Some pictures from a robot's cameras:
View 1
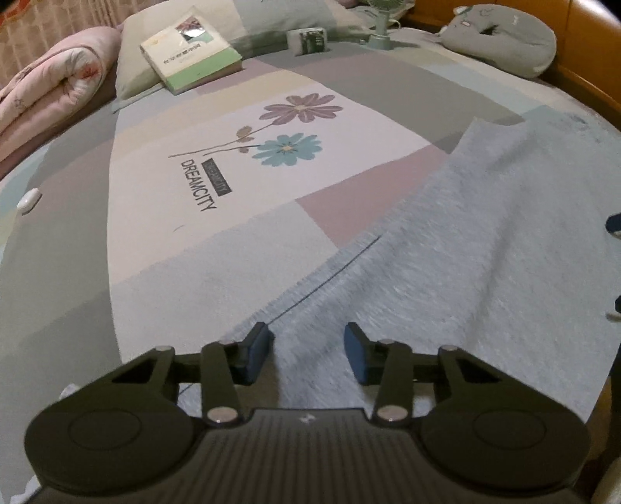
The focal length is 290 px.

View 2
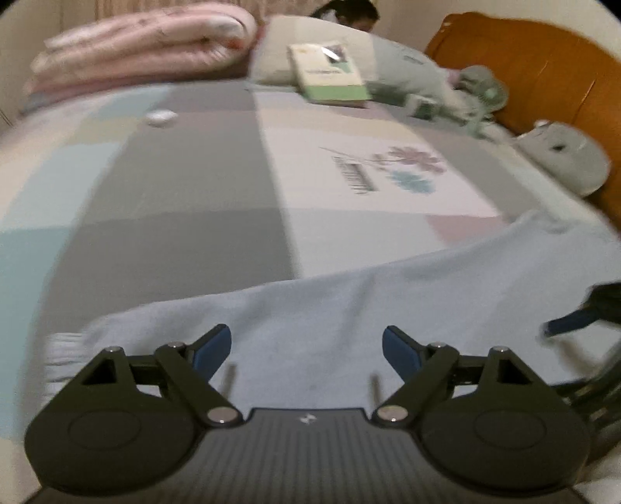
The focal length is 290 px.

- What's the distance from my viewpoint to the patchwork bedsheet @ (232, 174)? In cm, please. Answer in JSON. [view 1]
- {"answer_cm": 27.8}
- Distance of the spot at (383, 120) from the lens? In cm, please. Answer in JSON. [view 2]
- {"answer_cm": 62.3}
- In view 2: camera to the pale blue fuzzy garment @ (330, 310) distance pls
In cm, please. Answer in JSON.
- {"answer_cm": 21.3}
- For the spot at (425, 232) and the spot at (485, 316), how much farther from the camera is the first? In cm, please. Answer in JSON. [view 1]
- {"answer_cm": 4.0}
